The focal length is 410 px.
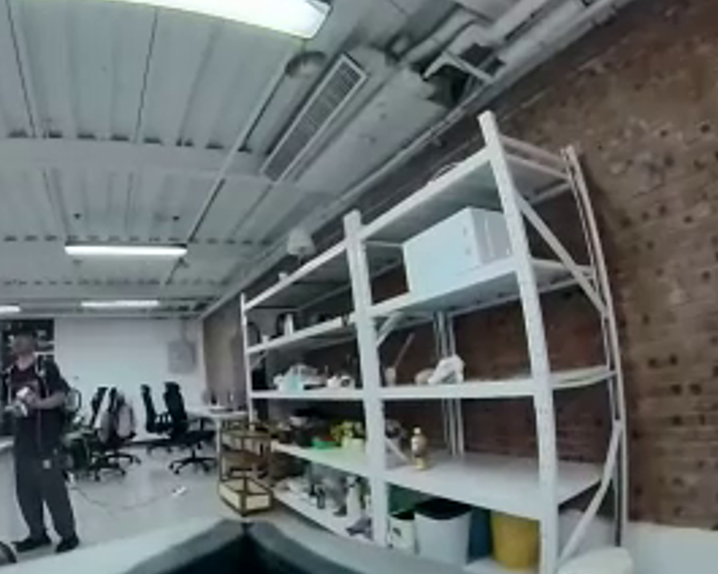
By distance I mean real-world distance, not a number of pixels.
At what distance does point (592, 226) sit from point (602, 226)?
0.096 m

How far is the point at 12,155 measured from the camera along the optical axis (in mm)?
2047

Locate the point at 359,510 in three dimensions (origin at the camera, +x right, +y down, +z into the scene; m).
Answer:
(0.049, 1.388, 2.374)

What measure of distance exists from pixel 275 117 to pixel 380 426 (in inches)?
83.17

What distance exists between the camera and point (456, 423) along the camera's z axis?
236.0 centimetres

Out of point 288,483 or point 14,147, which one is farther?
point 288,483

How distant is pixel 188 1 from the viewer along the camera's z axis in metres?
1.276

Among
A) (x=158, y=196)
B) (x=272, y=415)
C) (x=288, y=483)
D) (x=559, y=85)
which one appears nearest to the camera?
(x=559, y=85)

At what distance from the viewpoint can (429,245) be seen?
1.844 meters

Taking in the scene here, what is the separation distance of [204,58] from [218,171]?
975mm

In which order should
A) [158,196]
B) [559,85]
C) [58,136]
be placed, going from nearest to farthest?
[559,85] → [58,136] → [158,196]

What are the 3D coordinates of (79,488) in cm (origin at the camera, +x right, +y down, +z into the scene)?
(-296.3, 223.2, 344.6)

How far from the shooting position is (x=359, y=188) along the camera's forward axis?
10.219 ft

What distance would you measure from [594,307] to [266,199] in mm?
2995

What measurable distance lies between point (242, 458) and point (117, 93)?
3.131 m

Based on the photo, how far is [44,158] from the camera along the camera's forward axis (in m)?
2.170

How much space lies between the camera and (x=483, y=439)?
89.88 inches

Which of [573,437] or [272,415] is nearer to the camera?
[573,437]

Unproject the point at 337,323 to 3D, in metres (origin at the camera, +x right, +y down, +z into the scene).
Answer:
(-0.122, 0.213, 2.400)

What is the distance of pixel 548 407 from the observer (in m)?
1.295

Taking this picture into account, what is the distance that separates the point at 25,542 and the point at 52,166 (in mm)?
2663

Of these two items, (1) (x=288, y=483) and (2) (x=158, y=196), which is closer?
(1) (x=288, y=483)

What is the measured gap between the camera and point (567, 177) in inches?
71.49
